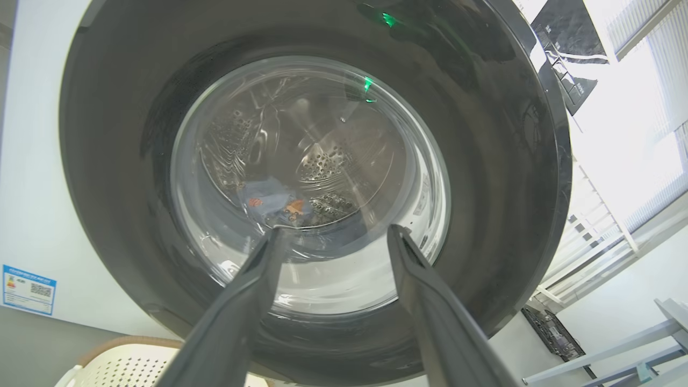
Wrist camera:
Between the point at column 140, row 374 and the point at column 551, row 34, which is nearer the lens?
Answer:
the point at column 551, row 34
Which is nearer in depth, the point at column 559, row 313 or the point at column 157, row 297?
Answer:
the point at column 157, row 297
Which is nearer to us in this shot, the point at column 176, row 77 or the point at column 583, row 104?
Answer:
the point at column 176, row 77
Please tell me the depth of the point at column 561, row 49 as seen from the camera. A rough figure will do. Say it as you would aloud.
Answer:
twenty-eight centimetres
